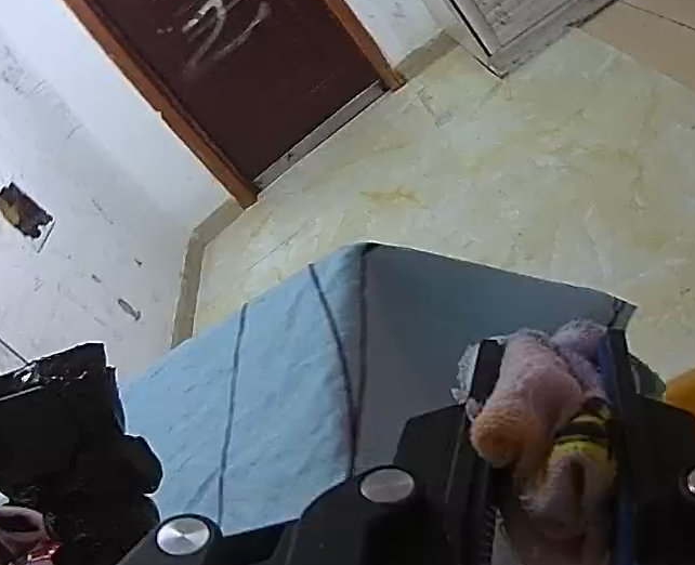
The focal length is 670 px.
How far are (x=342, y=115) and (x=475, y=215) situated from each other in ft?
4.144

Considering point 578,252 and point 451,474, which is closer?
point 451,474

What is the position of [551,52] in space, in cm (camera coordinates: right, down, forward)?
(65.5, -76.0, 202.6)

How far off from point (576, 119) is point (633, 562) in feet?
5.828

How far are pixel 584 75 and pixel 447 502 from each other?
6.408ft

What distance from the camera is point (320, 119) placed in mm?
2810

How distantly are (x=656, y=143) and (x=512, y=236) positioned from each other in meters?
0.411

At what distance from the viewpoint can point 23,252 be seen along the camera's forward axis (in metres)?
1.883

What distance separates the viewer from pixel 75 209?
2.281 m

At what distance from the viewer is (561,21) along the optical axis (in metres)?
2.033

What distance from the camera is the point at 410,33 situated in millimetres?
2628

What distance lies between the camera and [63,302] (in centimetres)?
193.7

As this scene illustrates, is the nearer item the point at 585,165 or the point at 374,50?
the point at 585,165

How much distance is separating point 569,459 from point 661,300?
117.0cm

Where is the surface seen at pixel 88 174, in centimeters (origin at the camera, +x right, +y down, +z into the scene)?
(-105.2, -38.0, 248.9)

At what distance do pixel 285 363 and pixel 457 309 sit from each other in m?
0.124

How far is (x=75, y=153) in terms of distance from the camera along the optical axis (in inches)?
98.12

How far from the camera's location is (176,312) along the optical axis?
249.7 centimetres

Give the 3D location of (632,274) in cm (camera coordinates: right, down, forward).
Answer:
(55.0, -0.9, 120.9)

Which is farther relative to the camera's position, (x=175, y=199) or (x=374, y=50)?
(x=175, y=199)

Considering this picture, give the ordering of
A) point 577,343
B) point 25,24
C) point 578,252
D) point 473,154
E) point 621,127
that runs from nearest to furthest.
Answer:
point 577,343
point 578,252
point 621,127
point 473,154
point 25,24

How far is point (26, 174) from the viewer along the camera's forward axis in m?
2.107

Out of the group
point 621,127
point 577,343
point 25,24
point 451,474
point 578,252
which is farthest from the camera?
point 25,24
